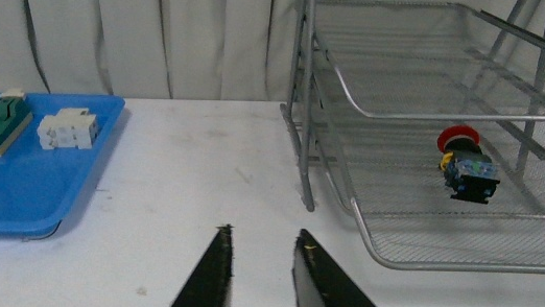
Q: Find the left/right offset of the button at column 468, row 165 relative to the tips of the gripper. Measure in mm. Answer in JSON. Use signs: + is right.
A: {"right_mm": 210}
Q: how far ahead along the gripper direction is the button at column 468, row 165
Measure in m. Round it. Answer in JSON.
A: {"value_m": 0.23}
